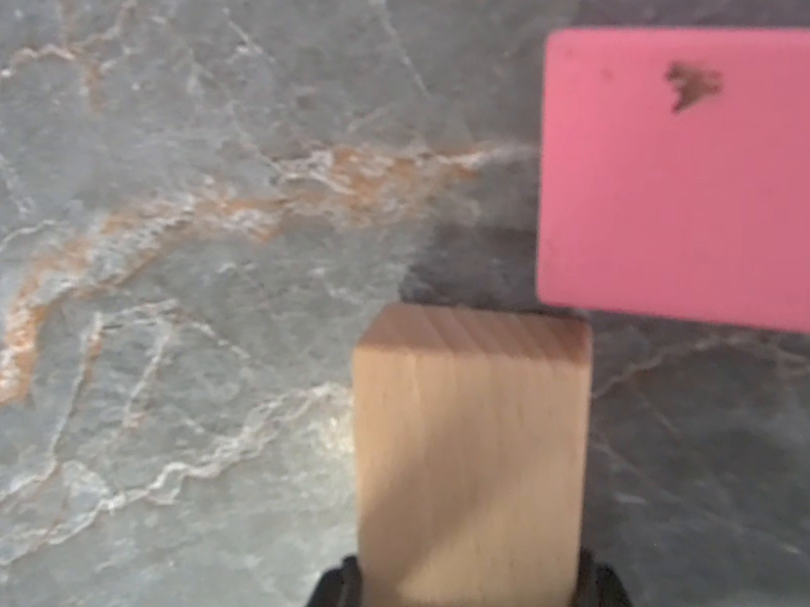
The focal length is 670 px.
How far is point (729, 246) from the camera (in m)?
0.070
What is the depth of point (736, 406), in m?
0.088
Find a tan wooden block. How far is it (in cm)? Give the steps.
Position in the image: (469, 384)
Edges: (358, 534), (578, 548)
Apparent span = sqrt((578 - 358)^2 + (548 - 534)^2) = 220 px
True span ≈ 2.8 cm
Distance from the camera = focal length * true span / apparent span = 670 * 2.8 / 220 = 8.5 cm
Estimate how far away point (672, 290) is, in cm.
7.3
